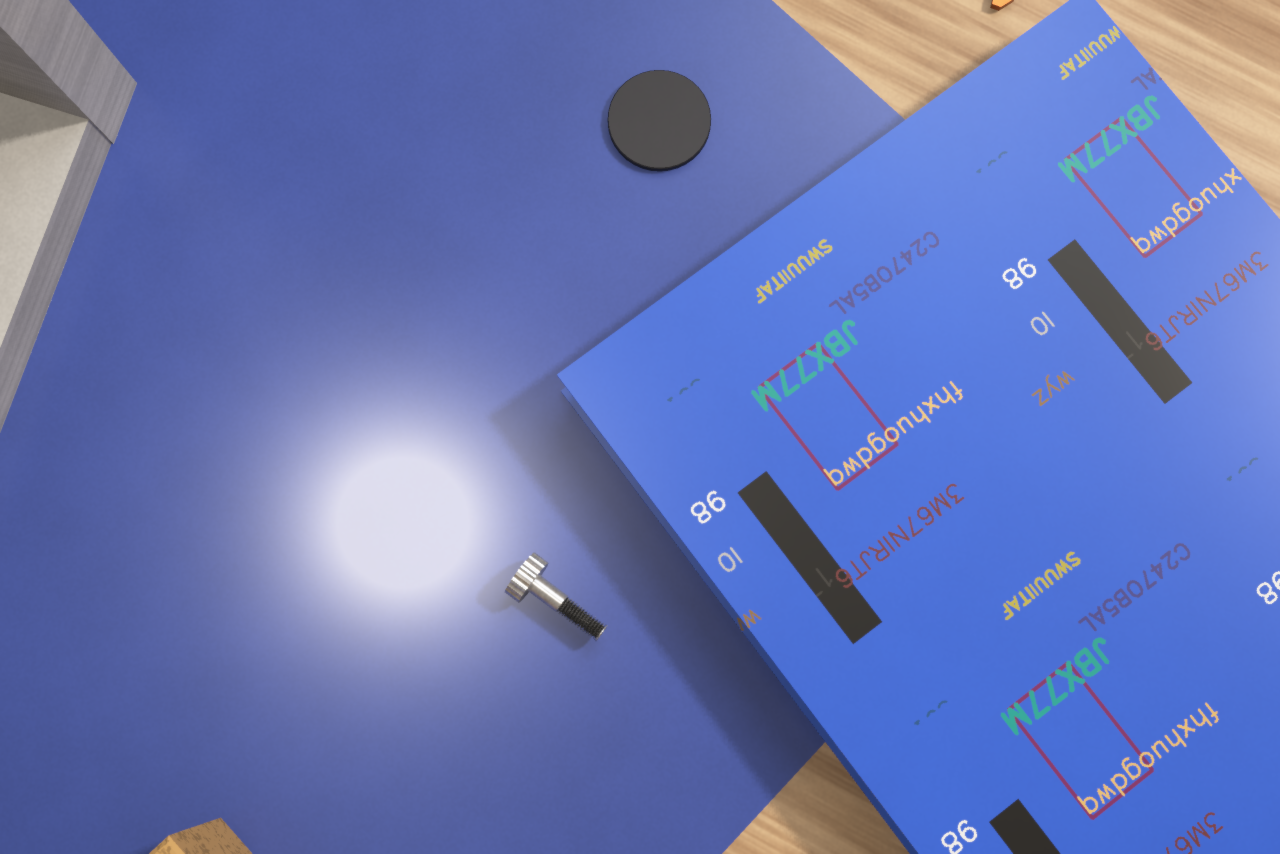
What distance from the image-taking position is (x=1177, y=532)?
291mm

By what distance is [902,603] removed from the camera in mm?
289

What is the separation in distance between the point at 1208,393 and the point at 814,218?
8.2 cm

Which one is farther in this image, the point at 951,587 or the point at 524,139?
the point at 524,139

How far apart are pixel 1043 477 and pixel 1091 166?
62mm

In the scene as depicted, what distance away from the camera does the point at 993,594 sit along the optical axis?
28.9 centimetres

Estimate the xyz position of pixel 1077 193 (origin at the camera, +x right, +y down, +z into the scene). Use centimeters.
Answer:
(8.5, -4.5, 30.2)

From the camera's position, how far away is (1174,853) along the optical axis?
0.925ft

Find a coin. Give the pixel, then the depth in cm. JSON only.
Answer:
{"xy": [659, 120], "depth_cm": 32.0}

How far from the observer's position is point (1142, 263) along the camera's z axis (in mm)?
299

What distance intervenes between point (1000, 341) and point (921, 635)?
0.06m

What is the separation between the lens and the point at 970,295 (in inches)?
11.74

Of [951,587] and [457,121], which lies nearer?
[951,587]

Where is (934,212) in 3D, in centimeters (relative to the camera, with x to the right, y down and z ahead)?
(5.7, -4.1, 30.1)

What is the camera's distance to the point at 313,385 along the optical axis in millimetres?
313

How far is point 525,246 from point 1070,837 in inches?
6.07

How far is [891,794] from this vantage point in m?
0.28
